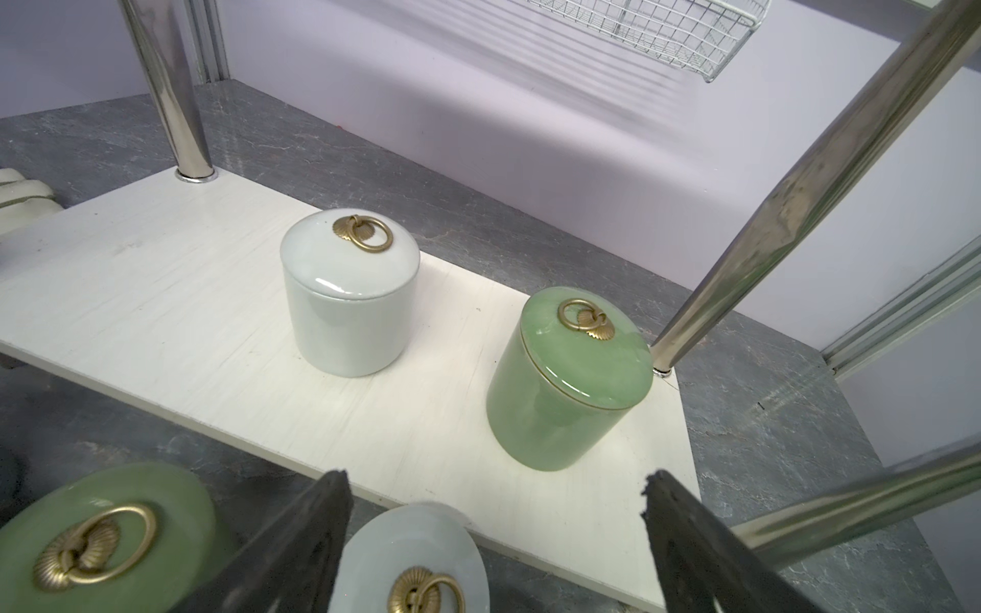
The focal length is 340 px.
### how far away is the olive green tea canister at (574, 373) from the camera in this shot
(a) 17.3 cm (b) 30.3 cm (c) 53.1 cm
(a) 17.3 cm

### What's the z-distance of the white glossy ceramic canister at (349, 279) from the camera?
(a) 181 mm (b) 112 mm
(a) 181 mm

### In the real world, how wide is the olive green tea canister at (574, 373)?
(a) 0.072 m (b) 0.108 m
(a) 0.072 m

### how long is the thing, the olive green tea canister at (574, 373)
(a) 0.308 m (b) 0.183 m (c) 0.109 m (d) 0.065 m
(c) 0.109 m

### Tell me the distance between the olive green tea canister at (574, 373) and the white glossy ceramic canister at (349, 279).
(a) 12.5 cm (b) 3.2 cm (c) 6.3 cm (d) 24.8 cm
(a) 12.5 cm

